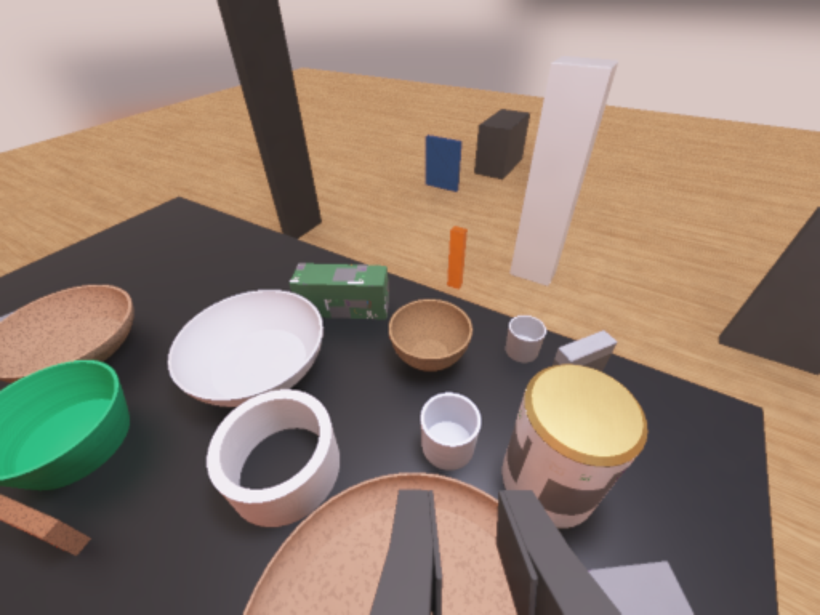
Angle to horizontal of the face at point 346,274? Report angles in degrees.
0°.

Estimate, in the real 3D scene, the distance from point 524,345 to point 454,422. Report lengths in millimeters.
108 mm.

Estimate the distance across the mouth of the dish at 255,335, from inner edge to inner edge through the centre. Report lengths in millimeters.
142 mm.

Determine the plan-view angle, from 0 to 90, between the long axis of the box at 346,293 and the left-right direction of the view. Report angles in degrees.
4°.

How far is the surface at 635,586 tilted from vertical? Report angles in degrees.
90°.

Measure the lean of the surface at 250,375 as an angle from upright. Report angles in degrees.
90°.

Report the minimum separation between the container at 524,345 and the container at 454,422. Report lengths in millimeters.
99 mm.

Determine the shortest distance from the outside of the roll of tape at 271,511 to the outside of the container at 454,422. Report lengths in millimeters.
72 mm.

